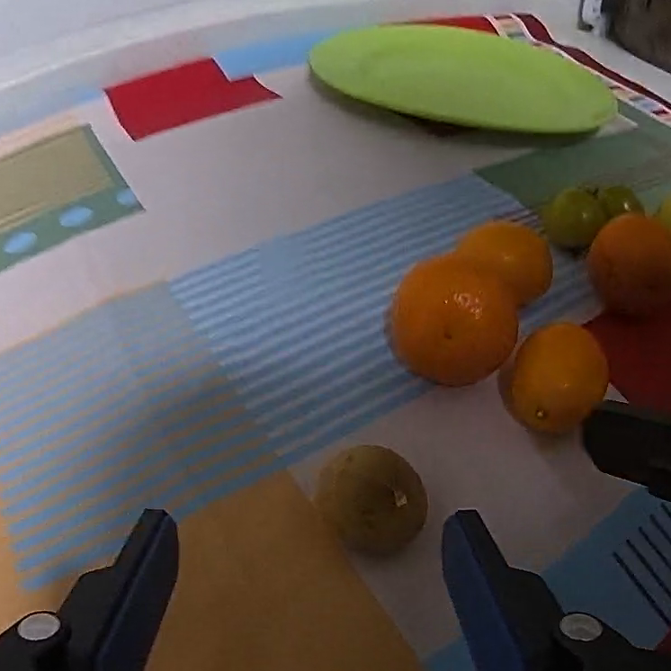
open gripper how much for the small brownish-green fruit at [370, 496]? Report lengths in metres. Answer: 0.025
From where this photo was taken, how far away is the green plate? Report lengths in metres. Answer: 0.362
